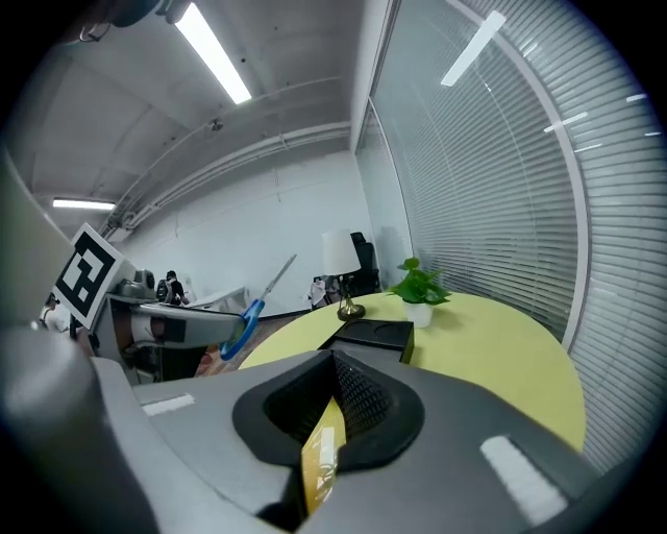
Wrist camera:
Input: How far is pixel (391,168) from where the picture was taken, in feet?
Output: 3.9
Input: At what distance from the camera does pixel (230,249) appear, in feet?
Output: 8.3
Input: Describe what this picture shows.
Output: A wide-angle view from a gripper shows an office-like room with a round table holding a lamp, a potted plant and a black tray, beside a glass wall with blinds, while a pair of blue-handled scissors appears to the left.
Input: Range to the scissors at (256,308), in feet?
Output: 0.6
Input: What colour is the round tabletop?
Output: Yellow-green
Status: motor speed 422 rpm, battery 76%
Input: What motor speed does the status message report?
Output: The reported motor speed is 422 rpm.
Input: The scissors at (256,308) to pixel (391,168), how far, in feet?
Output: 4.8
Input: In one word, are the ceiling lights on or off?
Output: On
